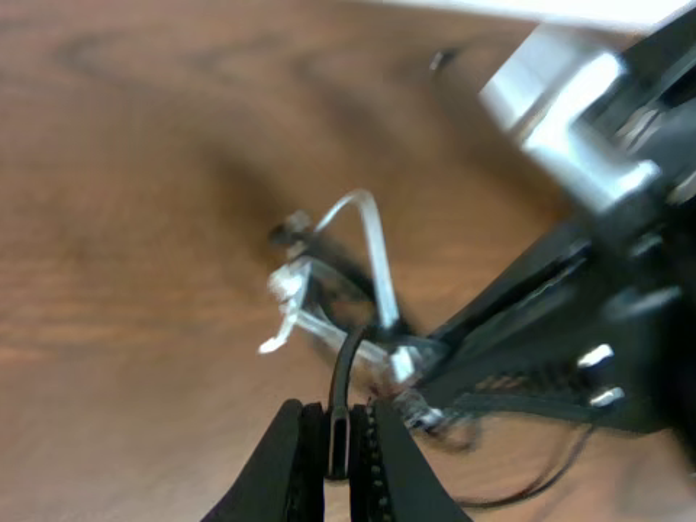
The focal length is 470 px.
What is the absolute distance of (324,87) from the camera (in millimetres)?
468

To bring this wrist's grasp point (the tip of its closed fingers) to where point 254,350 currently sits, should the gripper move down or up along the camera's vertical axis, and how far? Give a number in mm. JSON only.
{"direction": "down", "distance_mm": 36}

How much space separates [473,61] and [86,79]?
0.41 meters

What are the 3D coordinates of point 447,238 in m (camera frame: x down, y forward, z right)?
(-0.022, 0.461, 0.096)

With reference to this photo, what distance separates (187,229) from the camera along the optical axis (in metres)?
0.38

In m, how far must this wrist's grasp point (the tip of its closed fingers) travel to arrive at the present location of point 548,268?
0.10

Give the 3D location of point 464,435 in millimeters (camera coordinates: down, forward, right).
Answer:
(150, 404, 100)

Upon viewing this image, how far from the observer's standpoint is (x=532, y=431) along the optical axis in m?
0.43

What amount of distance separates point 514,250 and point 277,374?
0.27 metres

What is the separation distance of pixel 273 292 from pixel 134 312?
106 millimetres

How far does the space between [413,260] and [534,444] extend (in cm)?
19.7

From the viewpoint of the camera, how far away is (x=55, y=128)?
1.209 feet

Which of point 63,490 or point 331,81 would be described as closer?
point 63,490

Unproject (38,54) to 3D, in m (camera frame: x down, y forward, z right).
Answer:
(-0.171, 0.382, -0.257)

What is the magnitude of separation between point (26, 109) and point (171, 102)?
0.11 metres

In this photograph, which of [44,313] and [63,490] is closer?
[63,490]

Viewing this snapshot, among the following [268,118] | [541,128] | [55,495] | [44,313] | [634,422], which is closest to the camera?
[541,128]

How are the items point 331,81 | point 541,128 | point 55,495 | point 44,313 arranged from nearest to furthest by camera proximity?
point 541,128, point 55,495, point 44,313, point 331,81

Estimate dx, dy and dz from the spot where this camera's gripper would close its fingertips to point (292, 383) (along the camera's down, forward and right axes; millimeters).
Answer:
(62, 274, -41)

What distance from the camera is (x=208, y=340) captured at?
1.176ft

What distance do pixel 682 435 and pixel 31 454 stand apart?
35.3 centimetres

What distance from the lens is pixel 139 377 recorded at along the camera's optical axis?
33.5 centimetres

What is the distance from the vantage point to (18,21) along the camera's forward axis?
15.17 inches

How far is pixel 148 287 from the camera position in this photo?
35.6cm

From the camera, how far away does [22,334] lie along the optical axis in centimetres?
31.9

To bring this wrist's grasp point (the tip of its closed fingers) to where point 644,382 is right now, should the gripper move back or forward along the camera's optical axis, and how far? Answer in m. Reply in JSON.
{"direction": "forward", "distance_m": 0.050}

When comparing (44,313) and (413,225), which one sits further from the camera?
(413,225)
